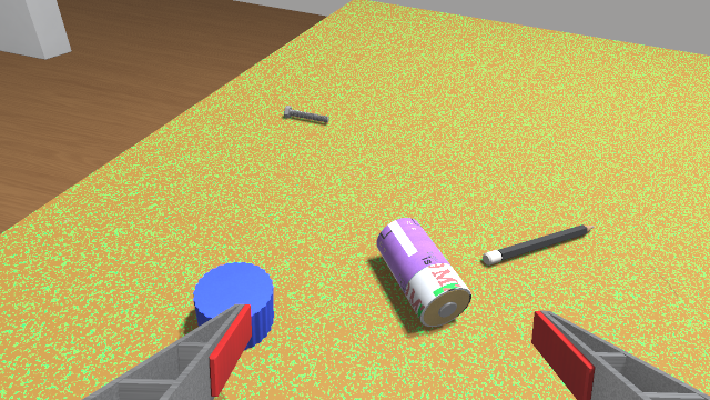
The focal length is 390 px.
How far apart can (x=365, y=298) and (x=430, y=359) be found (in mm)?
41

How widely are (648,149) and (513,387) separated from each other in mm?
338

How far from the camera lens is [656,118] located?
1.513 ft

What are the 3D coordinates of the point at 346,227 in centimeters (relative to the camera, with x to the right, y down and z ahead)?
(-0.5, 1.6, 23.3)

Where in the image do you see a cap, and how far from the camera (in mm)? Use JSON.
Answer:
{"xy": [236, 290], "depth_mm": 161}

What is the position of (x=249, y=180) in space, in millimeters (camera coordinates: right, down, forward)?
(-71, -13, 261)

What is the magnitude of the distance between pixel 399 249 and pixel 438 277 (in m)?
0.025

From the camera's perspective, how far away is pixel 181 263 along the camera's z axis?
19.6cm

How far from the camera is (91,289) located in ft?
0.581

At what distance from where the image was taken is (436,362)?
0.167 meters

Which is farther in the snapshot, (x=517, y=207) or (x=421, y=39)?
(x=421, y=39)

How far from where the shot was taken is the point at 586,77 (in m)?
0.576

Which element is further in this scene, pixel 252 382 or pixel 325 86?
pixel 325 86

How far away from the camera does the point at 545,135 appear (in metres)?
0.382

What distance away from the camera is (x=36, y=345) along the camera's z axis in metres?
0.153

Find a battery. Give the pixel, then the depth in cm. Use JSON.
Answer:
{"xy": [423, 272], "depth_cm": 17.6}

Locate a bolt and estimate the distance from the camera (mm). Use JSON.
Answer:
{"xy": [304, 116], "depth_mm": 342}

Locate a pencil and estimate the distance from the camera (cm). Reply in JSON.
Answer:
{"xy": [534, 245], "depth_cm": 23.0}

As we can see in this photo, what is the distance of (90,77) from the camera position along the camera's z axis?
89.55 inches

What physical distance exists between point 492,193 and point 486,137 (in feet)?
0.323

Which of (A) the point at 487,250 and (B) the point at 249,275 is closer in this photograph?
(B) the point at 249,275
